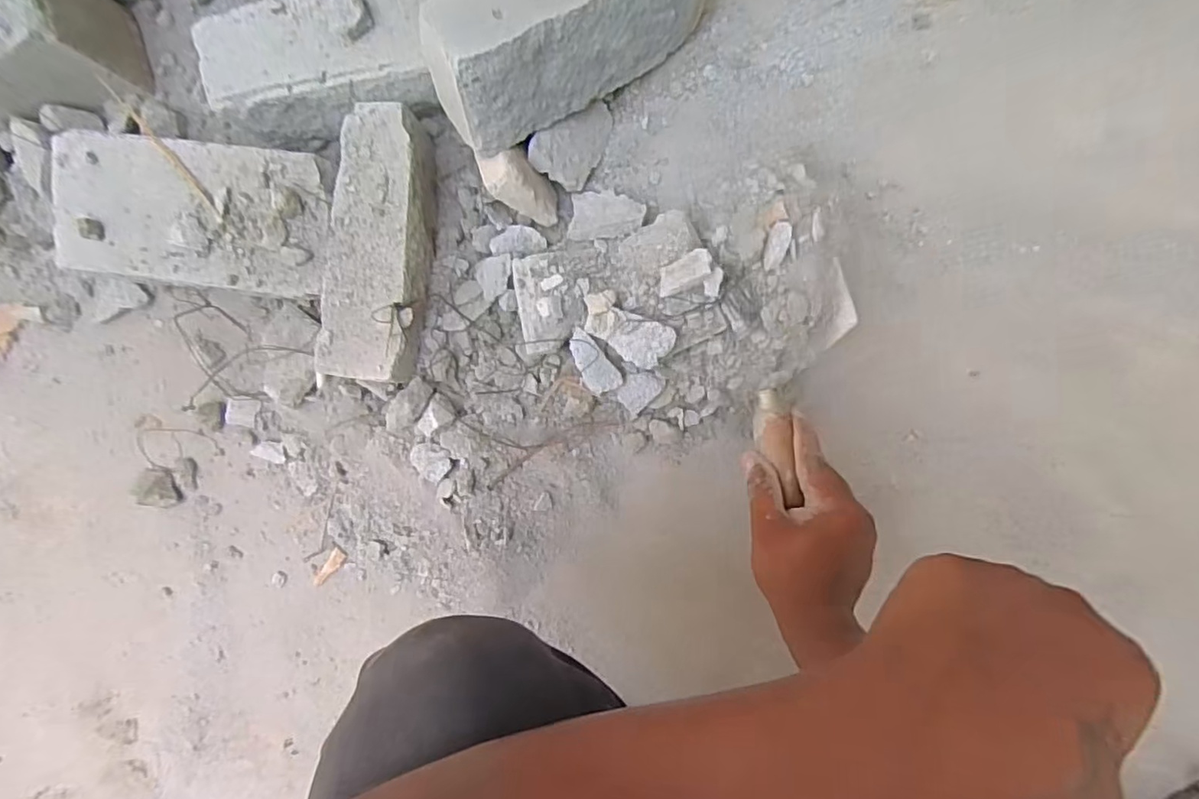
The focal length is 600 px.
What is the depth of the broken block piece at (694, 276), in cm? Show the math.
Edge pixels: (659, 273), (722, 273)
Real size: about 4.5 cm
Apparent size = 722 - 659 = 63 px
Depth = focal length * real size / apparent size = 600 * 4.5 / 63 = 42.9 cm
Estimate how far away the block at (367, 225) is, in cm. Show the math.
Edge pixels: (397, 102), (362, 382)
Real size: about 21.7 cm
Apparent size = sqrt((397 - 362)^2 + (382 - 102)^2) = 282 px
Depth = focal length * real size / apparent size = 600 * 21.7 / 282 = 46.2 cm
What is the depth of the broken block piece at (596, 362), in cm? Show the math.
Edge pixels: (573, 331), (619, 388)
Real size: about 5.7 cm
Apparent size = sqrt((619 - 573)^2 + (388 - 331)^2) = 73 px
Depth = focal length * real size / apparent size = 600 * 5.7 / 73 = 46.8 cm
